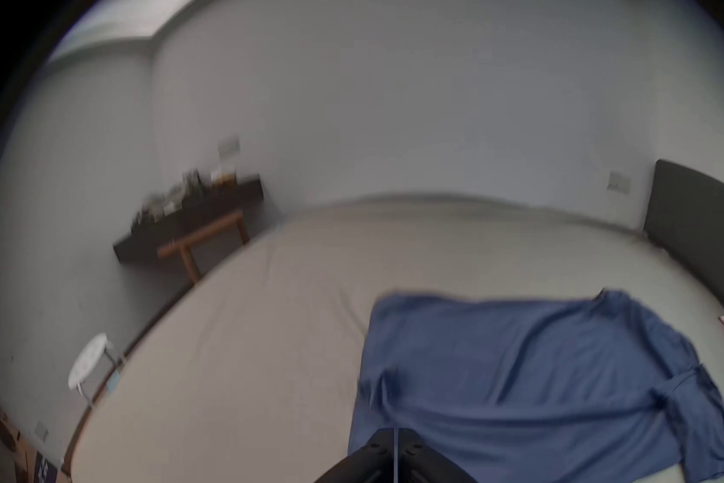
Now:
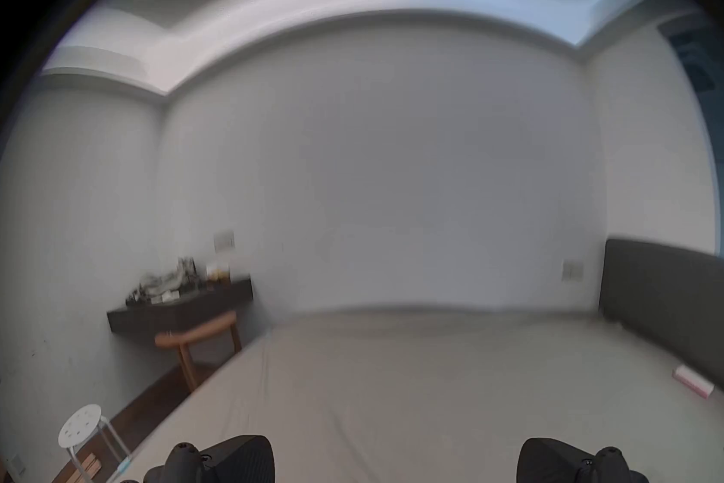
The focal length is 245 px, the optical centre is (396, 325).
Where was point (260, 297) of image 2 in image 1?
[270, 195]
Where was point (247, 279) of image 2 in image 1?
[256, 180]
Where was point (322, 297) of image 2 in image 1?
[337, 188]
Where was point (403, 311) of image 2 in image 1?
[429, 201]
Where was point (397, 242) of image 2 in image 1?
[422, 125]
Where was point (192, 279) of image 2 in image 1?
[197, 189]
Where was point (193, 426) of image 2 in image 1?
[183, 327]
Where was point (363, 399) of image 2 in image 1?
[378, 278]
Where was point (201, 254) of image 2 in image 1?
[205, 163]
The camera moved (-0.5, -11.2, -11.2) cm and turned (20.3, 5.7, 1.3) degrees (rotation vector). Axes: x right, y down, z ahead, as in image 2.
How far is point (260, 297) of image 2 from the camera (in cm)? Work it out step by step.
Match in image 1: (270, 195)
Lens distortion: too large to triangulate
Estimated depth ≈ 139.4 cm
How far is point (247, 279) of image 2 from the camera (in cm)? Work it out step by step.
Match in image 1: (256, 180)
Lens distortion: too large to triangulate
Estimated depth ≈ 132.2 cm
